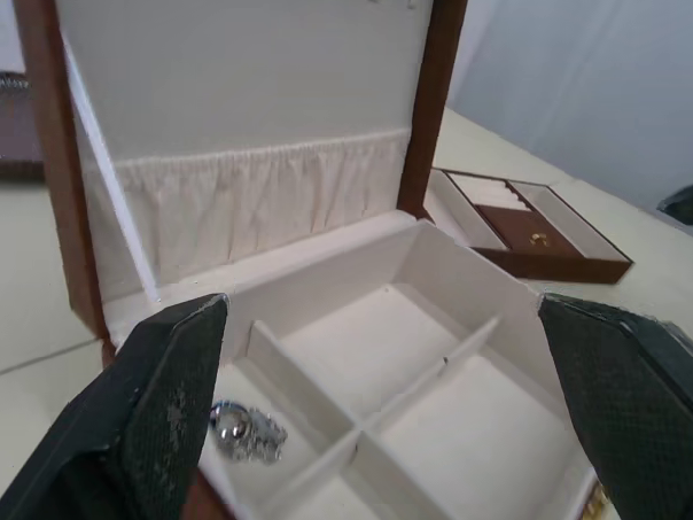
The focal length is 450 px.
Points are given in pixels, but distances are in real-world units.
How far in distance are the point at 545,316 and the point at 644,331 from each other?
0.090ft

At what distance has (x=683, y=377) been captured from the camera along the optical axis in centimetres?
6.3

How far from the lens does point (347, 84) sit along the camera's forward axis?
245 mm

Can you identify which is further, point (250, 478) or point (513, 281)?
point (513, 281)

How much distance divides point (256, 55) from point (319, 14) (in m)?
0.04

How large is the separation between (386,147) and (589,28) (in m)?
0.74

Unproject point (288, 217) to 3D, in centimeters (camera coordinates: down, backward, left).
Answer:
(-2.3, -24.7, 3.2)

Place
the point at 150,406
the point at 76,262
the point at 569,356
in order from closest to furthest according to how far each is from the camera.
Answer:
the point at 150,406
the point at 569,356
the point at 76,262

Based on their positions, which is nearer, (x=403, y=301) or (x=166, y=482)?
(x=166, y=482)

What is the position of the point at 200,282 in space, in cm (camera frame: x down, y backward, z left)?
(1.1, -21.8, 7.1)

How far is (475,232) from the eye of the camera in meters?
0.43

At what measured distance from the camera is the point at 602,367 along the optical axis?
0.254 feet

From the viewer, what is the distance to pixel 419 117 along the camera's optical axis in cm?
30.2

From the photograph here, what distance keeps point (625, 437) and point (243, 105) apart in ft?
0.61

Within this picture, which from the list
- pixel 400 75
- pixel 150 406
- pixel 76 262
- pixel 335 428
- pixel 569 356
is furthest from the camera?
pixel 400 75

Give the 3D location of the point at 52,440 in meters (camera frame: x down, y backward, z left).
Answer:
(0.023, -0.057, 0.038)

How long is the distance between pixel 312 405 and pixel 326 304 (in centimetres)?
8.0

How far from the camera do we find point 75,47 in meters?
0.14

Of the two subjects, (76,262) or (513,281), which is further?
(513,281)

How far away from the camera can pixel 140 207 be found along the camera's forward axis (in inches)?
7.19

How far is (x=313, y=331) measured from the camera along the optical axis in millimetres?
289

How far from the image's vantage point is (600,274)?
0.44 meters

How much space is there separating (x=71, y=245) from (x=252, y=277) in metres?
0.09
